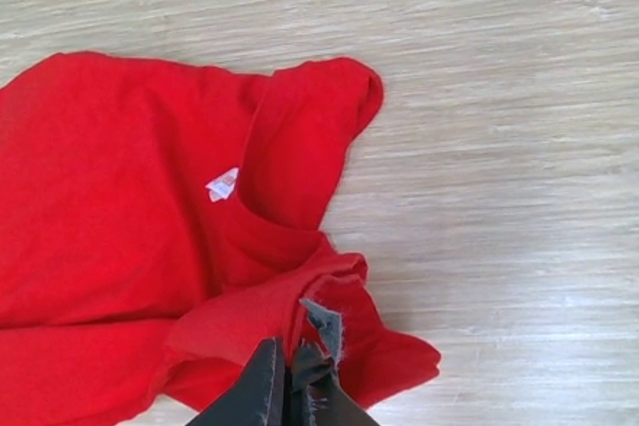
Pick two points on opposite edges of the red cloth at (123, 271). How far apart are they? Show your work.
True size ~ 26.8 cm
Endpoints: (102, 55), (138, 411)
Apparent size = sqrt((138 - 102)**2 + (411 - 55)**2) = 358 px
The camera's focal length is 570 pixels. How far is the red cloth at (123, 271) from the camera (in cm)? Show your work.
Depth = focal length * true size / apparent size = 570 * 26.8 / 358 = 42.7 cm
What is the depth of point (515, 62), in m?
0.378
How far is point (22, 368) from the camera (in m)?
0.442
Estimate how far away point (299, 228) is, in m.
0.390
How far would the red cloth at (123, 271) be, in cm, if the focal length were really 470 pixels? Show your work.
Depth = focal length * true size / apparent size = 470 * 26.8 / 358 = 35.2 cm
